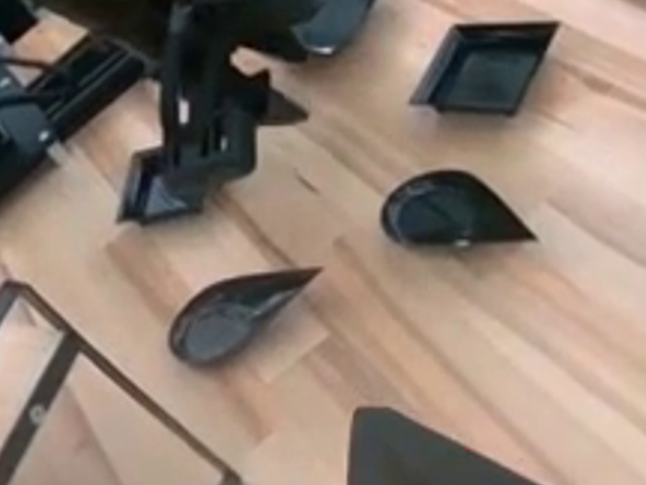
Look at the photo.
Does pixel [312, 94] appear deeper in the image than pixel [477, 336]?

yes

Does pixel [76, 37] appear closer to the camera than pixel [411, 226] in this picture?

no

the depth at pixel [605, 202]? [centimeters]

It's 49.8 cm away.

